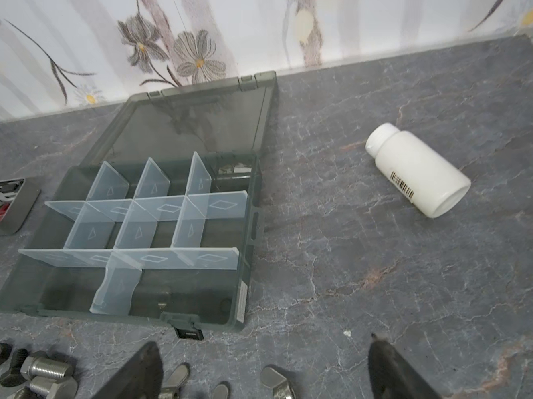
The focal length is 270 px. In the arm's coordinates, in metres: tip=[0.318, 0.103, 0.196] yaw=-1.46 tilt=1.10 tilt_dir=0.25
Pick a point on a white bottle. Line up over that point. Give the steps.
White bottle: pixel (419, 175)
Spot straight below the gripper: (315, 391)
Offset right in the image ~ 0.127 m
Offset up in the image ~ 0.170 m
Image right, in the arm's axes = (cos(yaw), sin(yaw)) = (cos(-1.46), sin(-1.46)) = (0.111, -0.994)
Image up, in the arm's axes = (-sin(yaw), cos(yaw)) = (0.994, 0.111)
Move = offset right * image right + offset up * image up = 0.127 * (0.111, -0.994) + 0.170 * (0.994, 0.111) = (0.183, -0.107) m
New position = tip + move = (0.318, 0.103) + (0.183, -0.107) = (0.501, -0.004) m
Length of the move = sqrt(0.183**2 + (-0.107)**2) = 0.212 m
Already lined up (within 0.02 m)? 0.212 >= 0.02, so no
